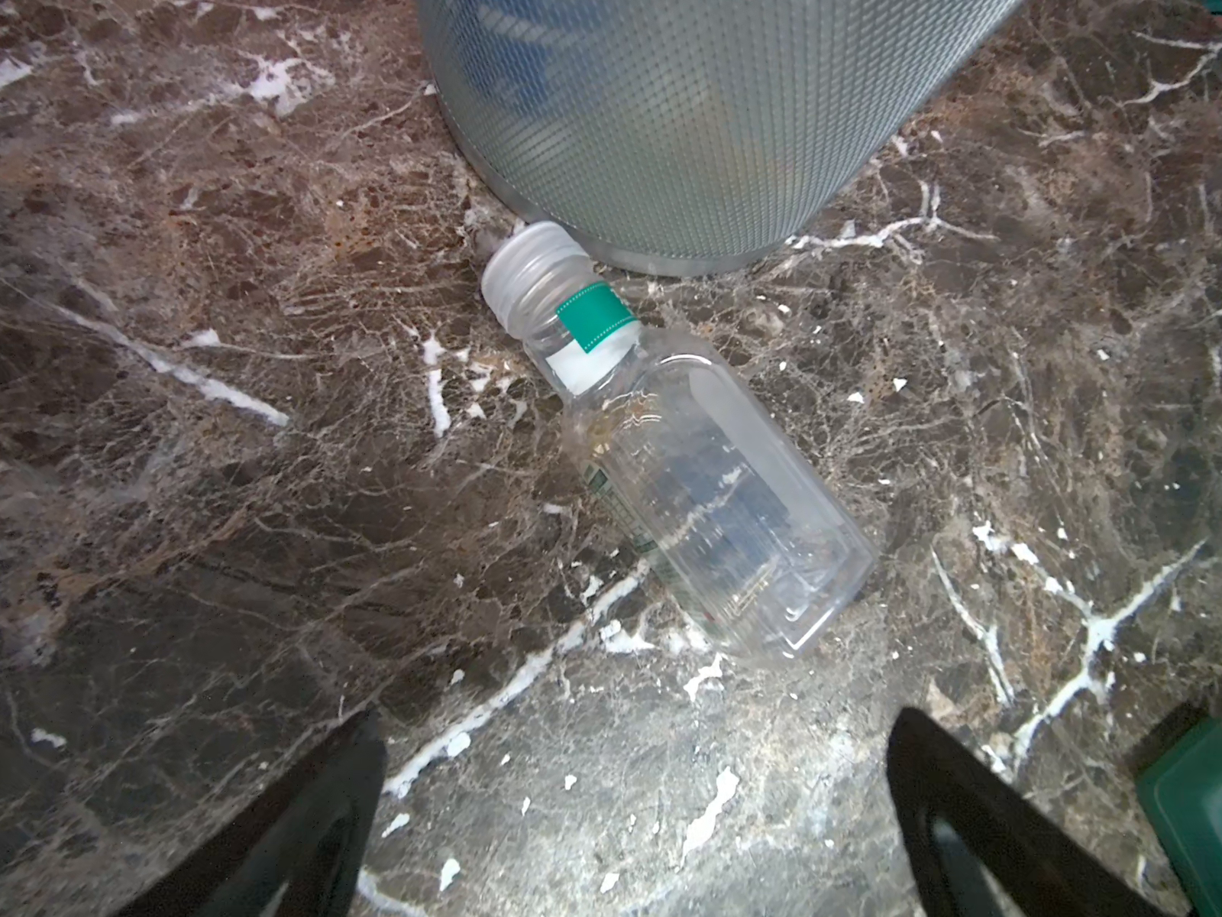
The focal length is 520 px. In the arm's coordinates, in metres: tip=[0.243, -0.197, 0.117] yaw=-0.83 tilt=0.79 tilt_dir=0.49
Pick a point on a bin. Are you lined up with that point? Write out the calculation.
Bin: at (708, 118)
Spot straight below the gripper: (557, 674)
Gap right in the image ≈ 0.030 m
Gap up in the image ≈ 0.157 m
Image right, in the arm's axes = (cos(yaw), sin(yaw)) = (cos(-0.83), sin(-0.83)) = (0.675, -0.738)
Image up, in the arm's axes = (-sin(yaw), cos(yaw)) = (0.738, 0.675)
Move = gap right · image right + gap up · image up = 0.030 · (0.675, -0.738) + 0.157 · (0.738, 0.675) = (0.136, 0.084) m
Target = tip + move = (0.243, -0.197) + (0.136, 0.084) = (0.379, -0.113) m
Length of the move = √(0.136² + 0.084²) = 0.160 m
Lined up (within 0.02 m)? 0.160 ≥ 0.02, so no
